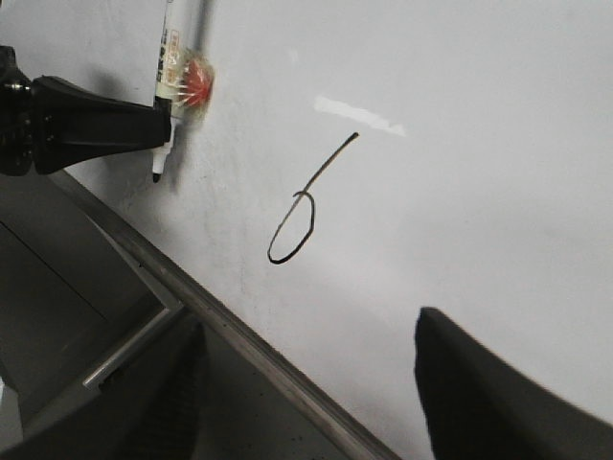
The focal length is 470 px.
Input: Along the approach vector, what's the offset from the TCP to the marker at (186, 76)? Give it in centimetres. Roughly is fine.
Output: 22 centimetres.
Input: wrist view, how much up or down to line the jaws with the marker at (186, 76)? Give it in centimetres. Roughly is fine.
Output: Up: 5 centimetres.
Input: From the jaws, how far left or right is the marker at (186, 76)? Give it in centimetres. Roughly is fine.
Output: Left: 8 centimetres.
